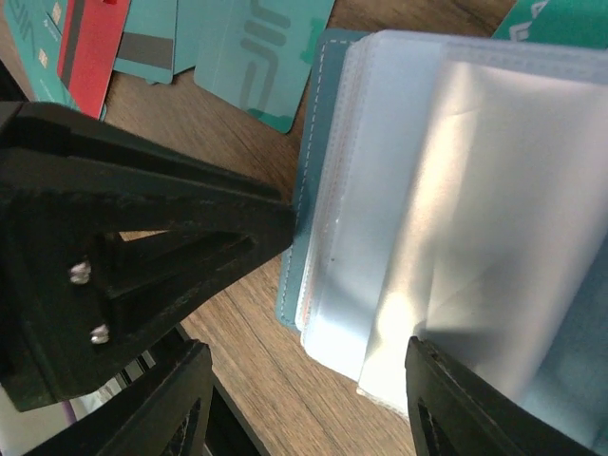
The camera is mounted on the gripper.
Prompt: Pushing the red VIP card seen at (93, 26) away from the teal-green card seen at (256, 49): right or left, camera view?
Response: left

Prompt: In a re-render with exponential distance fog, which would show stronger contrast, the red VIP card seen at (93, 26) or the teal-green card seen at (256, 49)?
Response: the teal-green card

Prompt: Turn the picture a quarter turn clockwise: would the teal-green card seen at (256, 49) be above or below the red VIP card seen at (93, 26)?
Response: below

